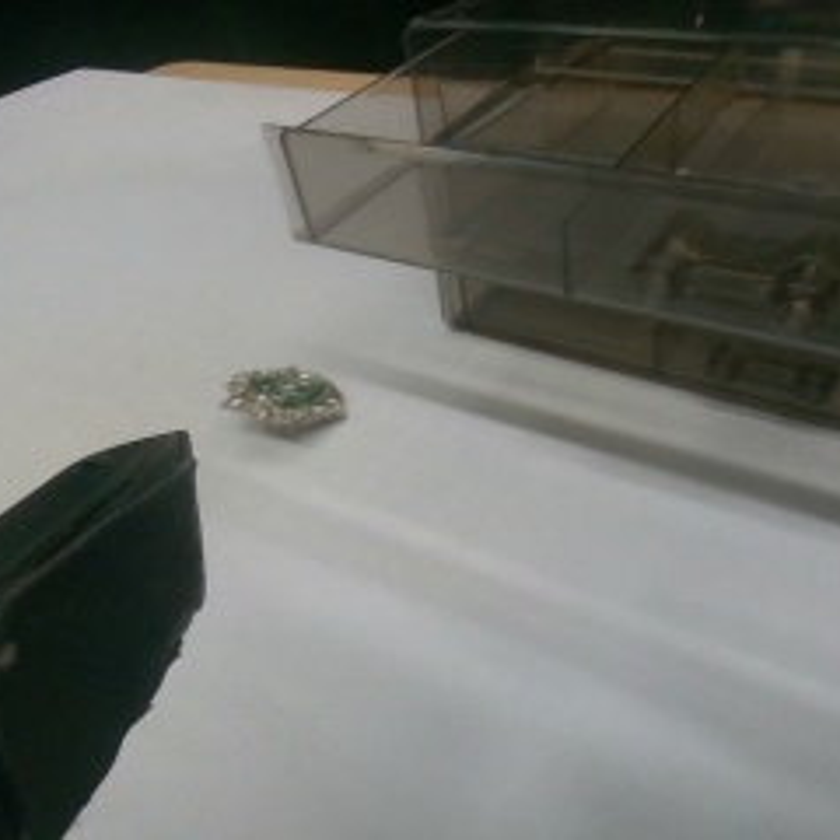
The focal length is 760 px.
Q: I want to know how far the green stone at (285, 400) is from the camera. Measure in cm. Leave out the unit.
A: 24.5
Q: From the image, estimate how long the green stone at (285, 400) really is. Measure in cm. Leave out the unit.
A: 3.7
